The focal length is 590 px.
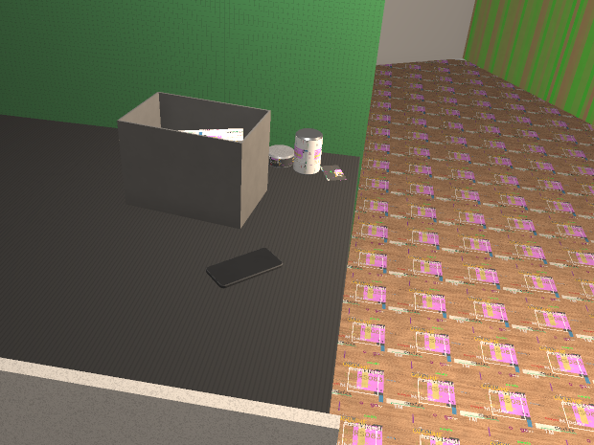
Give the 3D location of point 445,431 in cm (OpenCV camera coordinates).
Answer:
(50.1, 70.9, 202.8)

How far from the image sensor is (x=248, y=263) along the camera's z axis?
4.131 feet

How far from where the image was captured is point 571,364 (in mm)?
2345

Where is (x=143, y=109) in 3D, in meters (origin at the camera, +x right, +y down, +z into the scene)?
(-0.373, -0.273, 1.424)

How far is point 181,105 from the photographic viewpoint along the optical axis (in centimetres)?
148.5

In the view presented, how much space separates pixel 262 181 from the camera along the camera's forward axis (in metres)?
1.48

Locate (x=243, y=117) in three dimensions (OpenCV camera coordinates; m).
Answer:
(-0.131, -0.259, 1.454)

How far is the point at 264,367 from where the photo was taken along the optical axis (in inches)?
40.36

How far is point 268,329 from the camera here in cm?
110.5

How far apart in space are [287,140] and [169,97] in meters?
0.55

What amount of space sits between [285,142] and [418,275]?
113.1cm

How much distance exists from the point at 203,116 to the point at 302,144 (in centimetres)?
27.3

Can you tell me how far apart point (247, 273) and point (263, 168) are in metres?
0.34

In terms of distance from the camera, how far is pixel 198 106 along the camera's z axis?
1.47 meters

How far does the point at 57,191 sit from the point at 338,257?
0.73 meters

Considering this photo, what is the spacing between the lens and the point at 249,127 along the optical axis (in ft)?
4.80

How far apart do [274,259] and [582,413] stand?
149.2cm

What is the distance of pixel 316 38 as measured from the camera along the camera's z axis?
175.7cm
